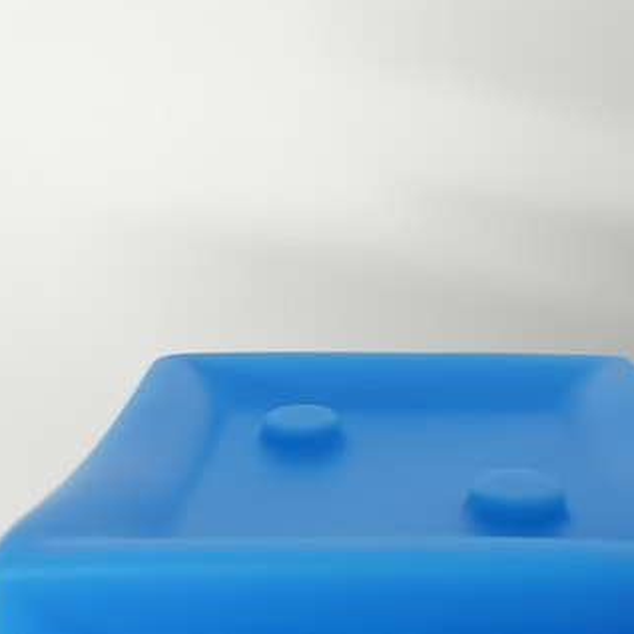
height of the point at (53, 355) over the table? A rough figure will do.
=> It's 0 inches up.
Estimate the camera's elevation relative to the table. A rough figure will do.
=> The camera is at 11 inches.
